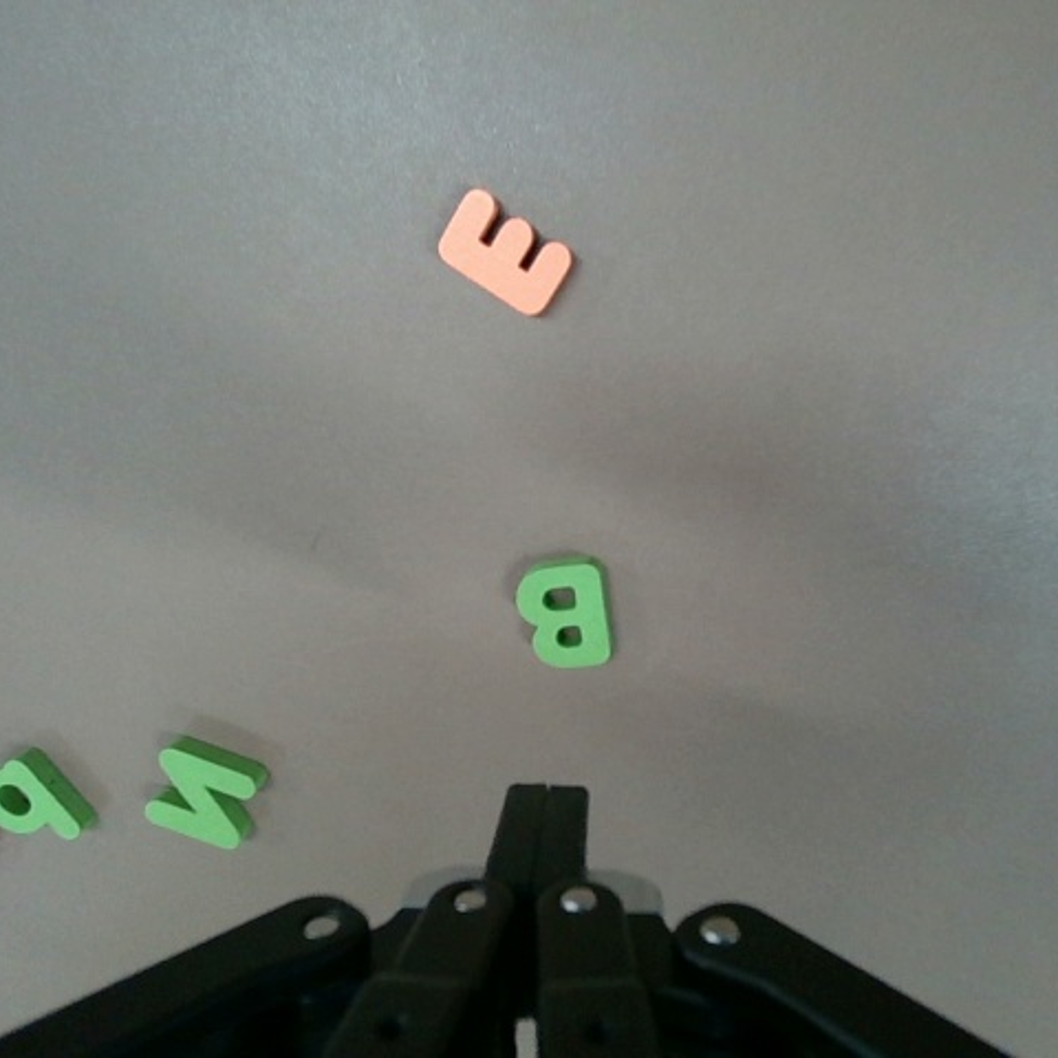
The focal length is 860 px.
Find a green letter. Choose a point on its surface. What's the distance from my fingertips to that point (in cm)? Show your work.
Where the fingertips would meet: pixel (546, 861), depth ≈ 16.4 cm
Green letter: pixel (560, 600), depth ≈ 25.2 cm
Forward = object depth - fingertip depth = 25.2 - 16.4 = 8.8 cm
Right of the fingertips ≈ -0.1 cm
Down from the fingertips ≈ -4.4 cm
Distance = √(forward² + right² + down²) = √(8.8² + (-0.1)² + (-4.4)²) = 9.8 cm
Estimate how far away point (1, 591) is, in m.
0.261
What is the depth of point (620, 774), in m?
0.270
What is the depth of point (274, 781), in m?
0.276
